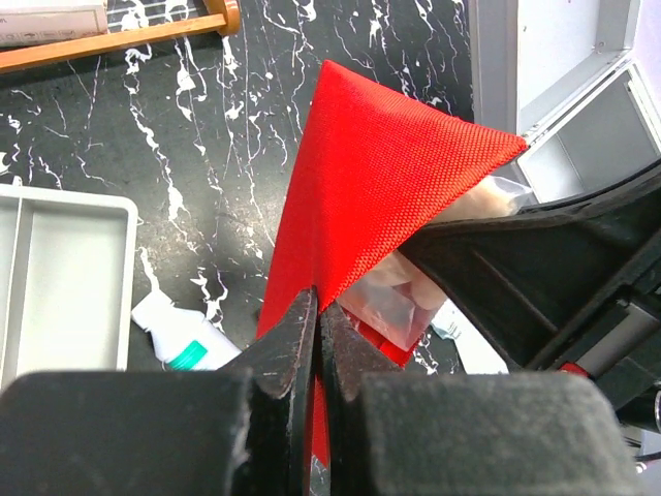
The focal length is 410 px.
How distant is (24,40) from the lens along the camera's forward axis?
0.28 metres

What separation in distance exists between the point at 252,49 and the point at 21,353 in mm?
319

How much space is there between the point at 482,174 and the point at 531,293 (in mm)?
63

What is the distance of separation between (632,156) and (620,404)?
0.50 metres

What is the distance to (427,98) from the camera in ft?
1.54

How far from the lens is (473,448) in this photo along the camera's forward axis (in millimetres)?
30

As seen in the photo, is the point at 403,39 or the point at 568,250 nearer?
the point at 568,250

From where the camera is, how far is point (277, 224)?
0.38m

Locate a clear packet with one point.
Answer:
[413,295]

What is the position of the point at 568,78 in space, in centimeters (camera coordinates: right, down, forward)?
(26.5, -18.7, 43.2)

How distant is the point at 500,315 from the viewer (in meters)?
0.17

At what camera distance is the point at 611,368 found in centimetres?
12.8

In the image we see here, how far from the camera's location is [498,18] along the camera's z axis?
295 mm

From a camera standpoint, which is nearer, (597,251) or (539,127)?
(597,251)

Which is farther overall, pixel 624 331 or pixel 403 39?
pixel 403 39

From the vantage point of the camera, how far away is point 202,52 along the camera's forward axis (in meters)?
0.36

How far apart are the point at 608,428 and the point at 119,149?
1.184 feet

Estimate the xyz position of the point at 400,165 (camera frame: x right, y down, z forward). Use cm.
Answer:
(2.4, -2.7, 12.7)
